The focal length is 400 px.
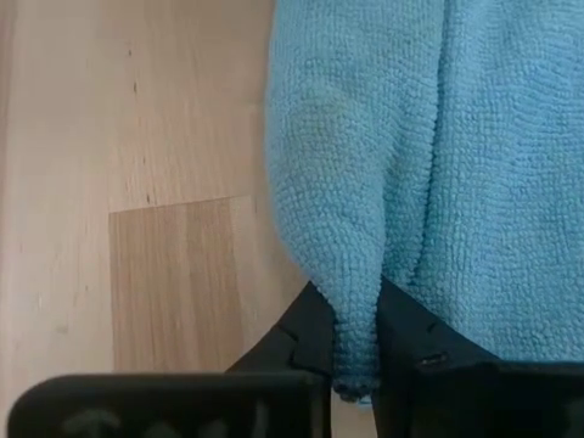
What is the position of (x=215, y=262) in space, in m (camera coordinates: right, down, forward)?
(-0.020, 0.012, 0.106)

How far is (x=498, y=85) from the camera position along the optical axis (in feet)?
0.377

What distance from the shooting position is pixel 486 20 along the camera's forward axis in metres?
0.117

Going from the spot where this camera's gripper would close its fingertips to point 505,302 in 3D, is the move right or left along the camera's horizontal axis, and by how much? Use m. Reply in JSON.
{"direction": "right", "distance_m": 0.046}

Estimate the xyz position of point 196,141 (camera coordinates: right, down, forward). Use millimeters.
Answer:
(-27, -22, 110)

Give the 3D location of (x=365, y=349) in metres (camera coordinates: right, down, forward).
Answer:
(0.016, 0.028, 0.085)

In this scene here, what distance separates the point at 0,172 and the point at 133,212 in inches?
1.57

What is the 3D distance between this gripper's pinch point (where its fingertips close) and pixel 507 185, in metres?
0.057

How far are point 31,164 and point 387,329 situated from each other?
10.5 cm

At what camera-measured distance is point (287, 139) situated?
10.3cm

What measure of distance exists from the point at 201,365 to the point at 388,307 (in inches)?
2.08

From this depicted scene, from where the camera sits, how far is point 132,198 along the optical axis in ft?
0.359

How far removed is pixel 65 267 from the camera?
0.354ft

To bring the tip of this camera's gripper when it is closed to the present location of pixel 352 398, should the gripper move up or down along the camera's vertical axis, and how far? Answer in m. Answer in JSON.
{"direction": "down", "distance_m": 0.020}

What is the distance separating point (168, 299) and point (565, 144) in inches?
4.83

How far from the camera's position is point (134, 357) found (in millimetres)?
104

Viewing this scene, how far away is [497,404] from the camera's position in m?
0.043

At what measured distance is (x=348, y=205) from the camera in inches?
3.81

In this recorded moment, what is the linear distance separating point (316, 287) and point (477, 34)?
9.1 centimetres

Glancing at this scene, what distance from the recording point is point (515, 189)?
112mm

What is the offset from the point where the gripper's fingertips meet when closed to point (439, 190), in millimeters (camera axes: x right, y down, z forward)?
(29, -27, 1)
